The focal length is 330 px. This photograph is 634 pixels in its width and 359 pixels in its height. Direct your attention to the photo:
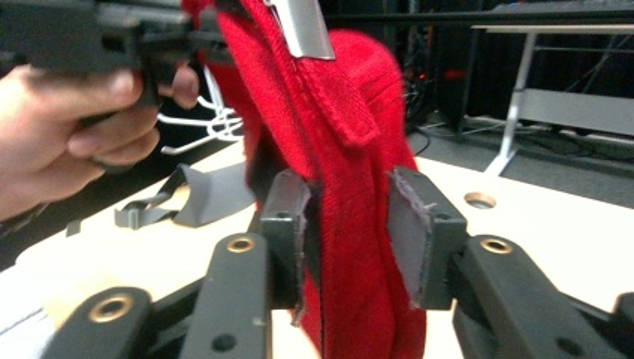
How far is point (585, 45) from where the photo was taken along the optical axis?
1556mm

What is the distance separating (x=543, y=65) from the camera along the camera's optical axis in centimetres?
171.8

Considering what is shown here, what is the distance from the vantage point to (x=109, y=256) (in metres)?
0.489

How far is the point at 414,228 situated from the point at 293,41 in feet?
0.236

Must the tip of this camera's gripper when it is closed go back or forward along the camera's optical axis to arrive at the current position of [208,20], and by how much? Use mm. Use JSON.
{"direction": "forward", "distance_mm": 41}

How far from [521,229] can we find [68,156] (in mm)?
519

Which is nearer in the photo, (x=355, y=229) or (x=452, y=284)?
(x=452, y=284)

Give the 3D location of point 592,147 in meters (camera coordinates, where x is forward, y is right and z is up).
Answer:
(1.762, 1.511, 0.174)

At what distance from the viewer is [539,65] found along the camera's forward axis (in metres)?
1.731

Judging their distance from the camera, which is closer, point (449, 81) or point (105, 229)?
point (105, 229)

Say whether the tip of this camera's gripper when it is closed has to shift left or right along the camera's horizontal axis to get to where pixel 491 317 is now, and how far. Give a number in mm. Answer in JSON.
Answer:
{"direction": "right", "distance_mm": 22}

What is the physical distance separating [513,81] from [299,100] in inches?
89.26

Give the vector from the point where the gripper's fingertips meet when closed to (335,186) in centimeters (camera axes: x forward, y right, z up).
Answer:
(0.3, -0.2, 0.4)

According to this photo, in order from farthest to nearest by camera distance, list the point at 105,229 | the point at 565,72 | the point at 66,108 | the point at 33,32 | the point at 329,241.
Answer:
the point at 565,72 → the point at 105,229 → the point at 66,108 → the point at 33,32 → the point at 329,241

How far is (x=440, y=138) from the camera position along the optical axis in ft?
6.676

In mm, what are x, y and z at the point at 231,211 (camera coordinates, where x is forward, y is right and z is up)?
(556, -146, -56)

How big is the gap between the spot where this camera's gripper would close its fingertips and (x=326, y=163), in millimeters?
14

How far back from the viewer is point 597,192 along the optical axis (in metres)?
1.459

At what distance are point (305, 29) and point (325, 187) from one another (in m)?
0.054

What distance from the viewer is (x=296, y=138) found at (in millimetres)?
117

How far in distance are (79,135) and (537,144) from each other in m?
2.191

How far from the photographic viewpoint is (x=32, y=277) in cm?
46.4

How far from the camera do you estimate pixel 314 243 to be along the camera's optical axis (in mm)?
103

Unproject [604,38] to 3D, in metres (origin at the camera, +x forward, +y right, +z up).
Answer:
(1.503, 1.340, 0.655)

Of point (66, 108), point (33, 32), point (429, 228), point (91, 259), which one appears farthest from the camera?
point (91, 259)

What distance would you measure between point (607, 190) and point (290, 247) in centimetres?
191.6

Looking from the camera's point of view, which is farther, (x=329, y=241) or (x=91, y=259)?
(x=91, y=259)
